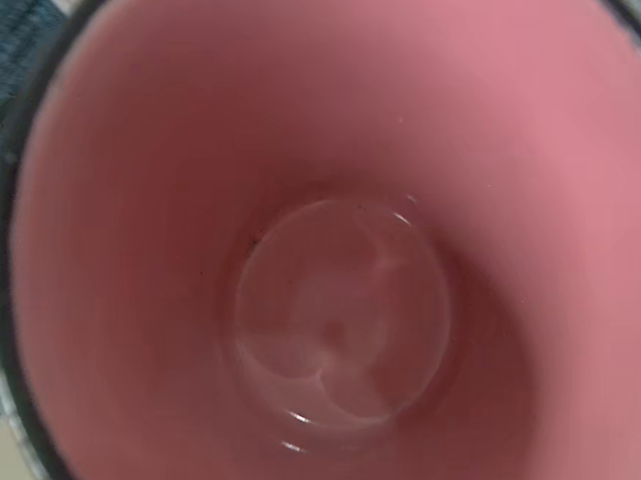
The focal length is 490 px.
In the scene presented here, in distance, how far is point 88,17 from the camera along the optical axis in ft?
0.206

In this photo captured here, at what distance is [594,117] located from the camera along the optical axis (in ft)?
0.212

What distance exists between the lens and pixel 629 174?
6.2 centimetres

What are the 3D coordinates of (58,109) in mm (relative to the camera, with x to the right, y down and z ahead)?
(-30, -14, 63)

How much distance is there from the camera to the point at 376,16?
7.4 centimetres

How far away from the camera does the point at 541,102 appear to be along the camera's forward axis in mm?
70

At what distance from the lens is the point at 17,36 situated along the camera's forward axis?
621 mm

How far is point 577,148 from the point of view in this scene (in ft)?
0.226

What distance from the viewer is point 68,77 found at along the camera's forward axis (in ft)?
0.206

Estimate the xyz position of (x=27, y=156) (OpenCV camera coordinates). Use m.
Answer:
(-0.033, -0.008, 0.061)

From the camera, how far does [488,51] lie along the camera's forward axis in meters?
0.071

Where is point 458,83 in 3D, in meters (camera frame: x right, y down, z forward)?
(0.022, -0.023, 0.078)
